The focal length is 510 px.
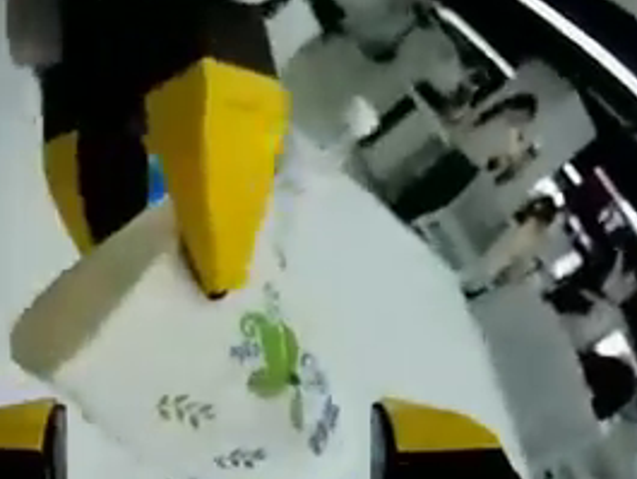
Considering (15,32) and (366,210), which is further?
(366,210)

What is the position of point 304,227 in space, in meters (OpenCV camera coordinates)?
(-0.018, -0.015, 0.635)

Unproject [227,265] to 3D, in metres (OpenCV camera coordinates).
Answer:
(-0.018, 0.005, 0.099)

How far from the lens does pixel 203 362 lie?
98 mm

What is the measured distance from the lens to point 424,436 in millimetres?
94

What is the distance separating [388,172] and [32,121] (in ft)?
13.74

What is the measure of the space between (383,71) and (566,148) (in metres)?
1.90

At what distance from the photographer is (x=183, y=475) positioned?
10.4 cm

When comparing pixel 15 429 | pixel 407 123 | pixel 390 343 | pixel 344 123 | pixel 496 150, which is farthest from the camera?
pixel 407 123

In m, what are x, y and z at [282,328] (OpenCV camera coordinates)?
(-0.008, 0.020, 0.116)

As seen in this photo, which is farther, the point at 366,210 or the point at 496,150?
the point at 496,150

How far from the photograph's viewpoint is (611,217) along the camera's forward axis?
333.1 cm

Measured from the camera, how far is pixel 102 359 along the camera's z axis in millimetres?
83

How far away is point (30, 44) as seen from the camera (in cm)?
11.7

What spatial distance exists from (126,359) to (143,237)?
0.083 feet

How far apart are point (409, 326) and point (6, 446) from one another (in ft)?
2.32

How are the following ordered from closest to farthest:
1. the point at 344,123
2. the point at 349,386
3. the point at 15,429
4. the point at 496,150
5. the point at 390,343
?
1. the point at 15,429
2. the point at 344,123
3. the point at 349,386
4. the point at 390,343
5. the point at 496,150

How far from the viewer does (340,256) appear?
0.68m

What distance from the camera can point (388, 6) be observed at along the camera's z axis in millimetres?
4606

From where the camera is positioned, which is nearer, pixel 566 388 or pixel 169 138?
pixel 169 138

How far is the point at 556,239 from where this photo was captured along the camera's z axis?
3.52m

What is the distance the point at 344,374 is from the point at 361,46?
4.68 metres
